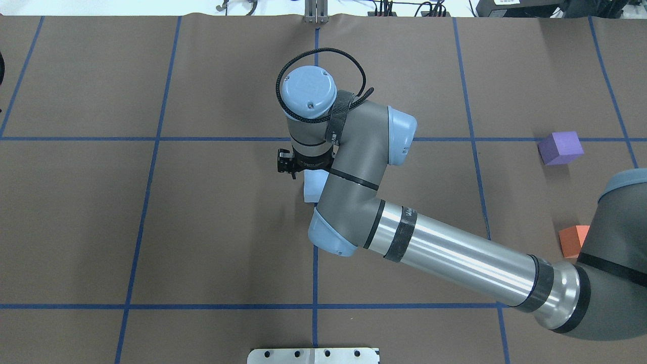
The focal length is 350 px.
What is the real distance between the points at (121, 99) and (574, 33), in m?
1.287
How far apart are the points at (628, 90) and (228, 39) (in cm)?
112.0
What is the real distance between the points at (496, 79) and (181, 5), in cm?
103.1
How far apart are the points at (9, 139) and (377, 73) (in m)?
0.957
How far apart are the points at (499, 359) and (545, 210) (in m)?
0.358
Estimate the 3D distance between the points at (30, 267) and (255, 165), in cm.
53.2
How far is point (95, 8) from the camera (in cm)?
117.3
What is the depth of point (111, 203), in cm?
82.8
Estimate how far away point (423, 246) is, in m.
0.472
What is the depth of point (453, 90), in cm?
95.5
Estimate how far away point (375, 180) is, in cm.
49.1
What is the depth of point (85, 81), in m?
0.945
